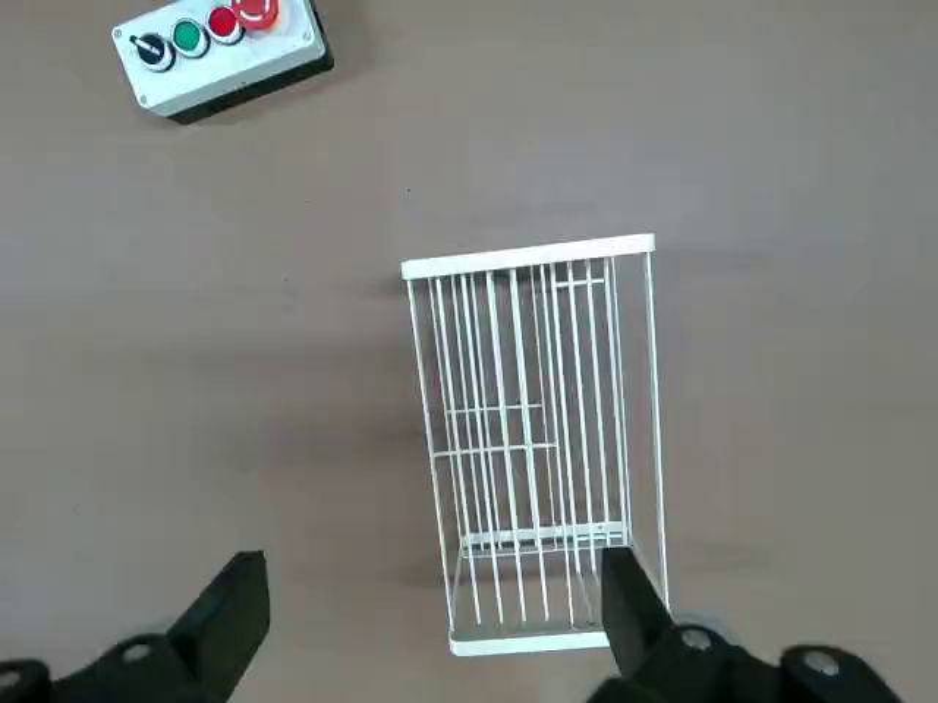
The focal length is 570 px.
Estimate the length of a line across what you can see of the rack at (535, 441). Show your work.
Physical size ≈ 30.5 cm
Edges: (527, 248), (572, 649)
Size in pixels = √((572 - 527)² + (649 - 248)²) = 404 px
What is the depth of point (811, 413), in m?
0.577
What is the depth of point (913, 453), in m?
0.578
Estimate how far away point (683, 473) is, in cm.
59.4
